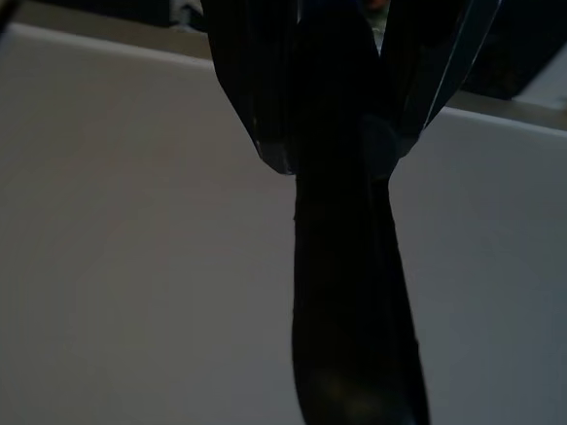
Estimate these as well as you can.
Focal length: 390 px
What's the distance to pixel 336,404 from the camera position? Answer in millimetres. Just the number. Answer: 57
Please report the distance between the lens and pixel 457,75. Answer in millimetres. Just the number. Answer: 67
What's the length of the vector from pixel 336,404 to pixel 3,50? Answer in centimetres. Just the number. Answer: 100.5
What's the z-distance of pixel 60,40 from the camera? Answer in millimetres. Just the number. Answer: 838
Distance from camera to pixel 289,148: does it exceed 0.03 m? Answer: yes
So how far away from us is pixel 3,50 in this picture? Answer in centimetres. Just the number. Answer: 79.5
